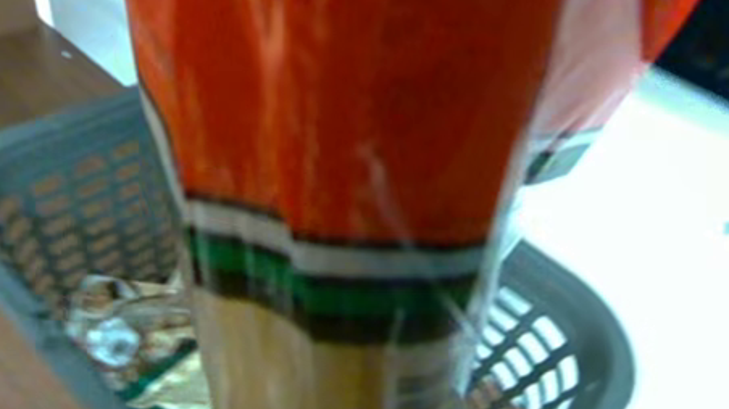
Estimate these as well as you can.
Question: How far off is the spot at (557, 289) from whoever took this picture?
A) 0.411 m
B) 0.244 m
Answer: A

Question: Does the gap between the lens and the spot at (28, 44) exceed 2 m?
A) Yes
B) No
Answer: B

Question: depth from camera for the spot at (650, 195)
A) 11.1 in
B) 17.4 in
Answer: B

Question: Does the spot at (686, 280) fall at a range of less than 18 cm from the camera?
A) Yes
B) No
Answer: B

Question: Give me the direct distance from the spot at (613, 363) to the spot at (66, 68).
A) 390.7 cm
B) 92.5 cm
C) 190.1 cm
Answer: B

